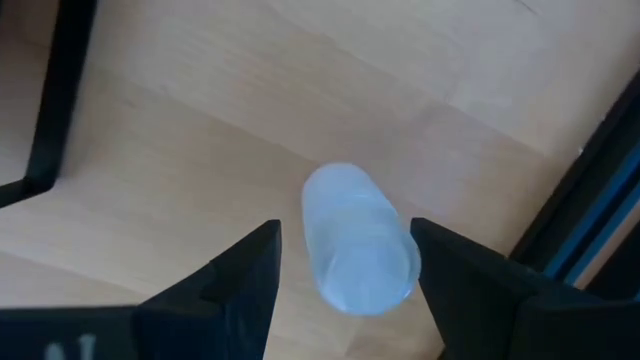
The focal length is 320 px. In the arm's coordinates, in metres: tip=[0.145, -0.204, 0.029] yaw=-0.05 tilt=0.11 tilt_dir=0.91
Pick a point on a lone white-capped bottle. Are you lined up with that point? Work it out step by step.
Lone white-capped bottle: at (357, 240)
Going straight down, the gripper lands at: (349, 231)
Error right in the image ≈ 0.000 m
Error up in the image ≈ 0.005 m (measured in the arm's xy plane; from this camera angle, the point appears below the landing spot)
Image right, in the arm's axes = (cos(yaw), sin(yaw)) = (cos(-0.05), sin(-0.05)) = (0.999, -0.050)
Image up, in the arm's axes = (-sin(yaw), cos(yaw)) = (0.050, 0.999)
Move = error right × image right + error up × image up = 0.000 × (0.999, -0.050) + 0.005 × (0.050, 0.999) = (0.000, 0.005) m
New position = tip + move = (0.145, -0.204) + (0.000, 0.005) = (0.145, -0.199) m
Length of the move = √(0.000² + 0.005²) = 0.005 m
Lined up (within 0.02 m)? 0.005 < 0.02, so yes
